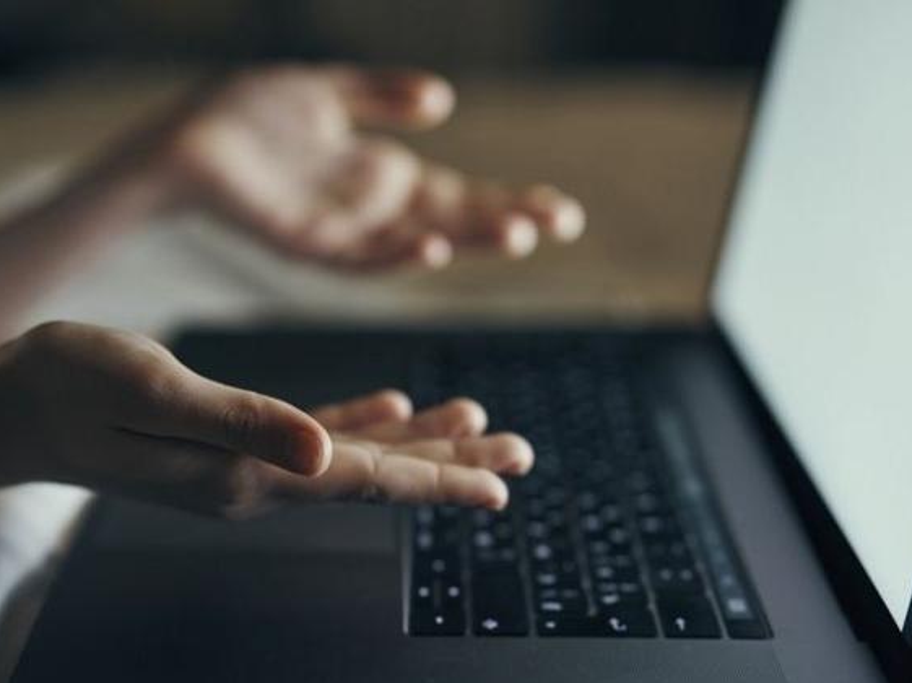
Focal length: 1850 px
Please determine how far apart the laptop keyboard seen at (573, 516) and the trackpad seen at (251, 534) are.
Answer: 10.9 cm
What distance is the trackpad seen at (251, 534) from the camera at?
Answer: 62.0 cm
